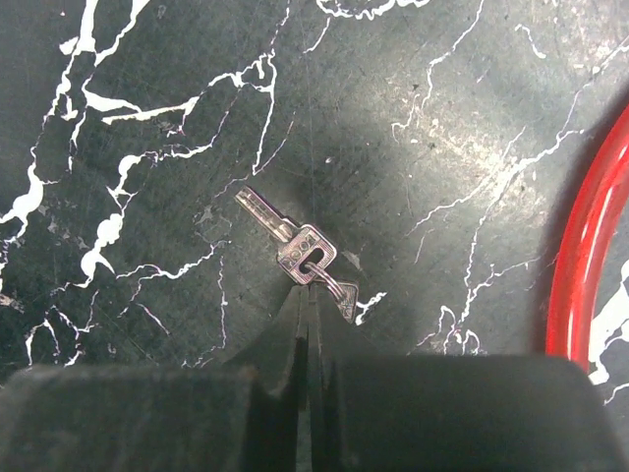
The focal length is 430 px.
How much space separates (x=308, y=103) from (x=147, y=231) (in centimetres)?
7.6

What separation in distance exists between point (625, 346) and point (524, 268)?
0.151 ft

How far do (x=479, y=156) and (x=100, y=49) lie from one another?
135mm

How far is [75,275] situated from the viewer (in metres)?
0.167

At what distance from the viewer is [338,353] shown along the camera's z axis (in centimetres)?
8.4

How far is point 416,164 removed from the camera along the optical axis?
144mm

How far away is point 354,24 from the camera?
0.138 meters

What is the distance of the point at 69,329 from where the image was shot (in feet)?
0.564

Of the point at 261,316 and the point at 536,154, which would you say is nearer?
the point at 536,154

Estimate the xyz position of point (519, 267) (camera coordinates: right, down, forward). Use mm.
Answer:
(71, 11, 147)

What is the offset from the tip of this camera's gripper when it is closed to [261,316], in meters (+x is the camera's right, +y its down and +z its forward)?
(-0.013, 0.011, 0.012)

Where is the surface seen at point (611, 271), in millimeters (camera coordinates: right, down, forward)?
(101, 12, 144)

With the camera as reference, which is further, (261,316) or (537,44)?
(261,316)

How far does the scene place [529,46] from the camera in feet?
0.437

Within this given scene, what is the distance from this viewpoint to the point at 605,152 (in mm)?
130

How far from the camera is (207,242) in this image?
158mm

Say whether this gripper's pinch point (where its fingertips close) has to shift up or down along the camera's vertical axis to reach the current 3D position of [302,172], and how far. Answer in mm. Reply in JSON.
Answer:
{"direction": "up", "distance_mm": 41}

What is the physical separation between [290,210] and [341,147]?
0.028m

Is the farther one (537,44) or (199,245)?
(199,245)

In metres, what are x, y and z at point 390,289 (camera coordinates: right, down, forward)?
(0.027, 0.019, 0.153)

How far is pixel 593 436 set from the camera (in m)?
0.030

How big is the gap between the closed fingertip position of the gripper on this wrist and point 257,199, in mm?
35

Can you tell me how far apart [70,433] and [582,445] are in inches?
1.45

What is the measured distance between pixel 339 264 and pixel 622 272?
97 mm

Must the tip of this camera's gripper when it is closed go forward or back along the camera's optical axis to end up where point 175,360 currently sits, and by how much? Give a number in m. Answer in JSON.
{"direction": "forward", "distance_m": 0.020}
